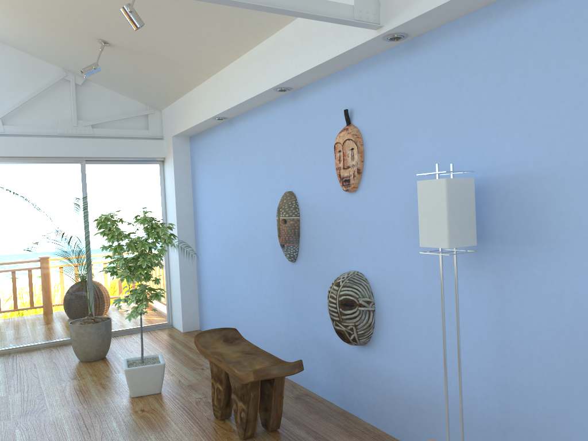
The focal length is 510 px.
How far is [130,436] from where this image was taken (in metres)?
3.13

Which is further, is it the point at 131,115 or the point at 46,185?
the point at 131,115

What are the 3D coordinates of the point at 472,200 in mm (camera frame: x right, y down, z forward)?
(785, -87, 2242)

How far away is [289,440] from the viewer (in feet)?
9.73

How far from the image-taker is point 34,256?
17.5 feet

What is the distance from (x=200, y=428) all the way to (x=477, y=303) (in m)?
1.89

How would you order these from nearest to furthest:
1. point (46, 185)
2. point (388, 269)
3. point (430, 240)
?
point (430, 240) < point (388, 269) < point (46, 185)

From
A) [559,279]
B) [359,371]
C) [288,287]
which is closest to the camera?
[559,279]

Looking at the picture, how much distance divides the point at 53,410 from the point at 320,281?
2.10 metres

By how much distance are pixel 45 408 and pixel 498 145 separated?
11.3ft

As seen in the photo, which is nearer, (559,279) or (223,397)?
(559,279)

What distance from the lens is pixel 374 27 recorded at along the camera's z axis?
2.54 m

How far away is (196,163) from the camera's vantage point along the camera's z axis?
5.61 m

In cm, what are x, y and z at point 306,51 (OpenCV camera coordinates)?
(8, -105, 315)

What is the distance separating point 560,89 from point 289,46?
1849 mm

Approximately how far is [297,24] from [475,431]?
2.53 metres

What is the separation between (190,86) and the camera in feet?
16.2

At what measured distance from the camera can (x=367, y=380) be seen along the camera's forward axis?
314 centimetres

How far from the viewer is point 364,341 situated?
10.1ft

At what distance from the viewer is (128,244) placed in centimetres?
375

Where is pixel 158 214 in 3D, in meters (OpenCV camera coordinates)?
(-1.61, -0.07, 6.02)

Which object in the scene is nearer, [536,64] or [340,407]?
[536,64]

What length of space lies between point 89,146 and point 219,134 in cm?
157
